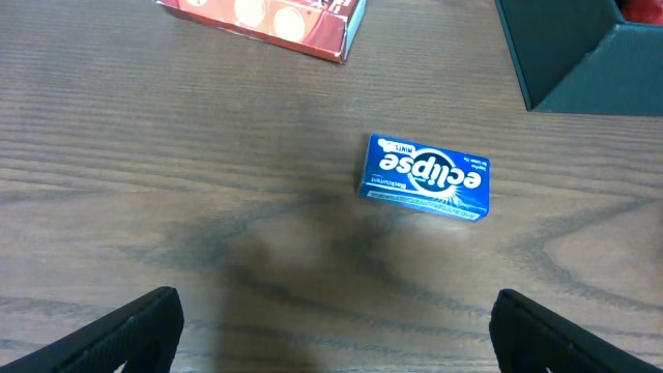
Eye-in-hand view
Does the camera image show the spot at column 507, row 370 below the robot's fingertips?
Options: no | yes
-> yes
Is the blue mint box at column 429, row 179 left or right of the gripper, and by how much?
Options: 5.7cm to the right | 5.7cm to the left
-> 5.7cm to the right
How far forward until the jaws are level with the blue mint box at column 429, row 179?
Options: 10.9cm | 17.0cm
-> 10.9cm
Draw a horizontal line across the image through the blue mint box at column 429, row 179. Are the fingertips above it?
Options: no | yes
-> no
